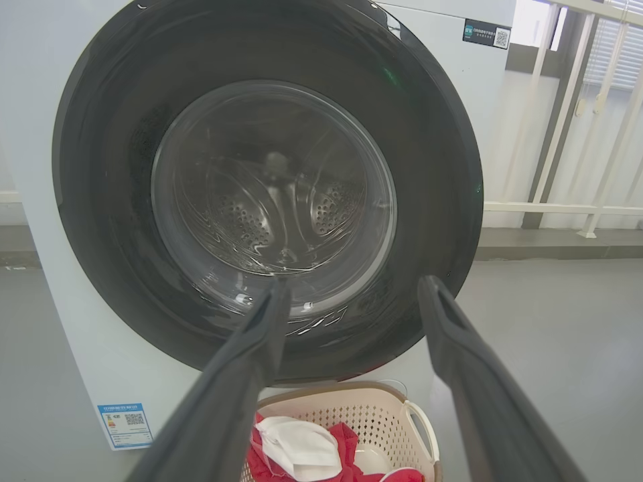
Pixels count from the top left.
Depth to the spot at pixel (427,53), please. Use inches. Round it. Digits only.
12
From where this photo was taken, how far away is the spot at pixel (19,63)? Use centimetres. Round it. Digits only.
34
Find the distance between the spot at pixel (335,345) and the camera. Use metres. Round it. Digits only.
0.47
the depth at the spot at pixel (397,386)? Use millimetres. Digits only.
596
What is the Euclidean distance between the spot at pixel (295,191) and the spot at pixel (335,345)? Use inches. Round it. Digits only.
9
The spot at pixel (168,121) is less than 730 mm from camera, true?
yep
